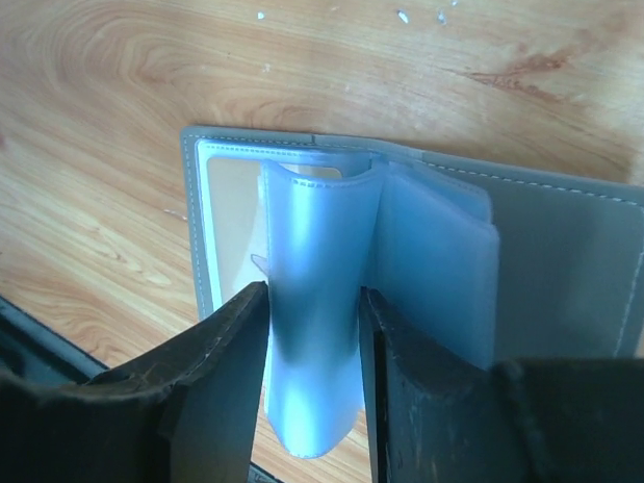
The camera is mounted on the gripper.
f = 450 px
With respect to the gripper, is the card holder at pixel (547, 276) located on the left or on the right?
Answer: right
